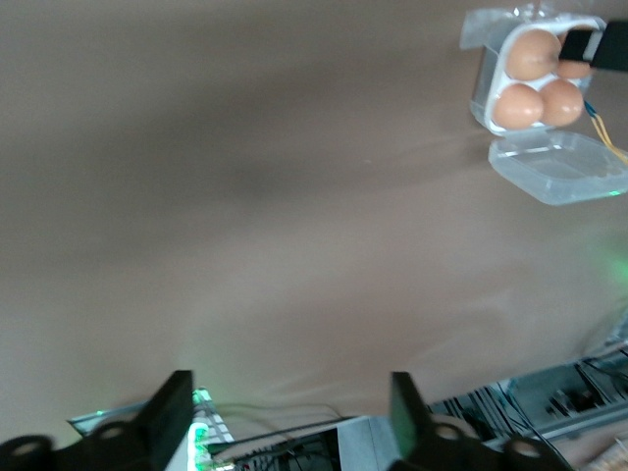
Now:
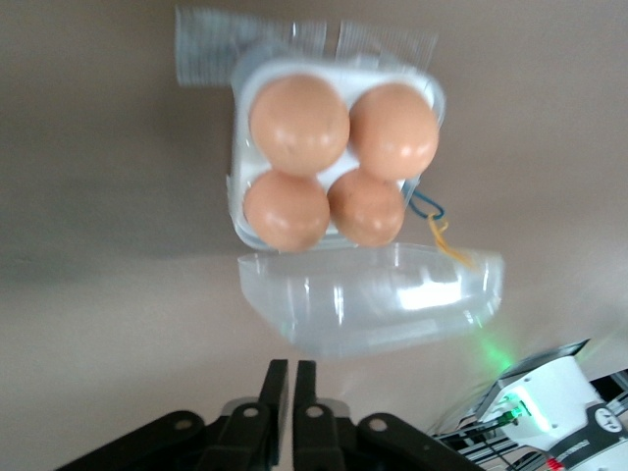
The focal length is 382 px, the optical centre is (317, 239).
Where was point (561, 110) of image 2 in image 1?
out of view
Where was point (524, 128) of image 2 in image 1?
out of view
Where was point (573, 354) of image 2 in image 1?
out of view
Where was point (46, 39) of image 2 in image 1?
[415, 37]
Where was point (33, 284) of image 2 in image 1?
[368, 178]
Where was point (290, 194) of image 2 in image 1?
[522, 97]
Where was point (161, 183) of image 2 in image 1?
[440, 108]
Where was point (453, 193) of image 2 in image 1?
[604, 101]
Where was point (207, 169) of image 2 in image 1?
[463, 98]
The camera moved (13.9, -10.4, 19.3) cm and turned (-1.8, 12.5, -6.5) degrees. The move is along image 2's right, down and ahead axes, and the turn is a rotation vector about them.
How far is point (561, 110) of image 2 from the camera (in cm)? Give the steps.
Same point in image 1: out of view, so can't triangulate
Depth ≈ 27.6 cm
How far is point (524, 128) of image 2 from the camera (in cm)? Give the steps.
Same point in image 1: out of view, so can't triangulate
Depth ≈ 27.5 cm
